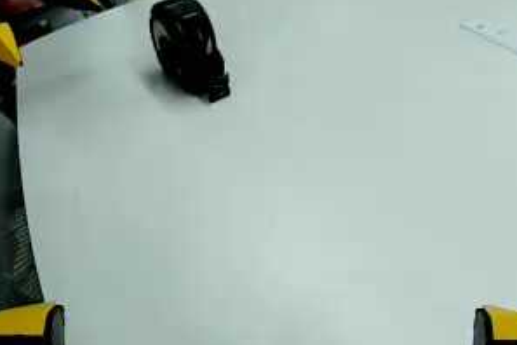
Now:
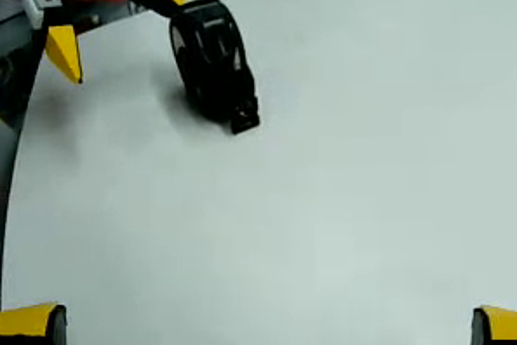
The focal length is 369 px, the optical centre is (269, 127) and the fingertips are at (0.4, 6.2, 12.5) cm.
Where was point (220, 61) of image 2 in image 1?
[197, 46]
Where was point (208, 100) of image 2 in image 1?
[187, 77]
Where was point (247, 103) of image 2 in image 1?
[220, 78]
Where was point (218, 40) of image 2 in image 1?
[196, 29]
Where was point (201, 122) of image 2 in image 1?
[181, 96]
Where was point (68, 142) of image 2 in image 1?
[63, 125]
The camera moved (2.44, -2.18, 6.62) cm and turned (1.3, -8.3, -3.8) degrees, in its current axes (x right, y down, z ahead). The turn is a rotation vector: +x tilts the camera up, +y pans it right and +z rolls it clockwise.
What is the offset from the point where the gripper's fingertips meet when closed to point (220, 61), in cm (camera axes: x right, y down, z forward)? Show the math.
Match in image 1: (197, 46)
Lens distortion: small
With the camera's turn undone = (197, 46) rotated by (-1.3, 8.3, 3.8) degrees = (257, 53)
Shift in x = 257 - 220 = 37 px
Pixels from centre = 257 - 269 = -12 px
Depth = (focal length · move right - pixels from centre · move ahead) / shift = (369 · 2.44 - (-12) · 6.62) / 37 = (900.36 - (-79.44)) / 37 = 979.8 / 37 = 26.5 cm
Right of the camera = (x - centre x) · depth / focal length = (220 - 269) · 26.5 / 369 = -3.5 cm
Down from the camera = (y - centre y) · depth / focal length = (61 - 127) · 26.5 / 369 = -4.7 cm
Offset = (right, down, depth) - fingertips = (-3.5, -4.7, 26.5) - (0.4, 6.2, 12.5) = (-3.9, -10.9, 14.0) cm
Would the fingertips close on that exact spot? no
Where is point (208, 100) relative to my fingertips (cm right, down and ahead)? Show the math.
Match in image 1: (187, 77)
Lens distortion: small
With the camera's turn undone = (187, 77) rotated by (-1.3, 8.3, 3.8) degrees = (245, 83)
Shift in x = 245 - 208 = 37 px
Pixels from centre = 245 - 269 = -24 px
Depth = (focal length · move right - pixels from centre · move ahead) / shift = (369 · 2.44 - (-24) · 6.62) / 37 = (900.36 - (-158.88)) / 37 = 1059.24 / 37 = 28.6 cm
Right of the camera = (x - centre x) · depth / focal length = (208 - 269) · 28.6 / 369 = -4.7 cm
Down from the camera = (y - centre y) · depth / focal length = (100 - 127) · 28.6 / 369 = -2.1 cm
Offset = (right, down, depth) - fingertips = (-4.7, -2.1, 28.6) - (0.4, 6.2, 12.5) = (-5.1, -8.3, 16.1) cm
Would the fingertips close on that exact spot? no
